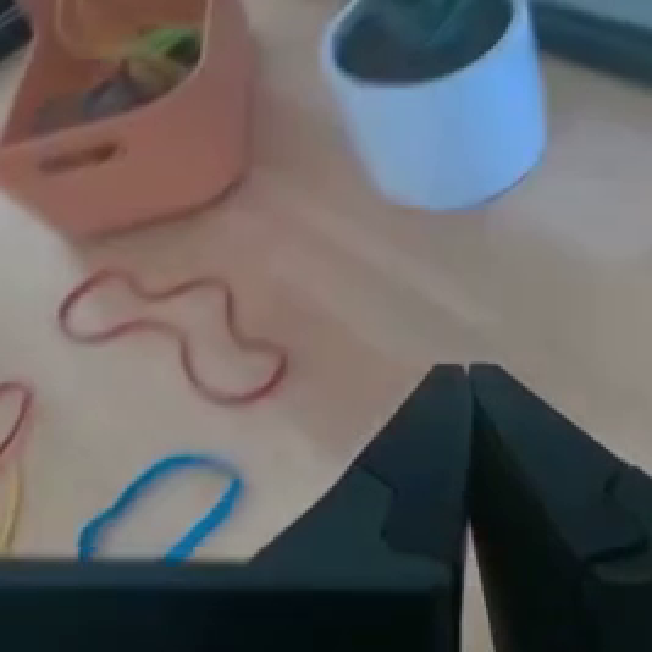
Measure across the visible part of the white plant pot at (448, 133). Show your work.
Physical span ≈ 9.1 cm
Edge pixels: (343, 113), (541, 83)
Span in pixels = √((541 - 343)² + (113 - 83)²) = 200 px
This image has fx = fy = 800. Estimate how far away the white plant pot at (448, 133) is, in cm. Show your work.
Distance = focal length × physical span / span in pixels = 800 × 9.1 / 200 = 36.4 cm
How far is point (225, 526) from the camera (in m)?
0.313
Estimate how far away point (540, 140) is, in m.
0.385
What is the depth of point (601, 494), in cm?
7.0
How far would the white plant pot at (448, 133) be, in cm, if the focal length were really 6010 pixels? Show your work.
Distance = focal length × physical span / span in pixels = 6010 × 9.1 / 200 = 273.5 cm
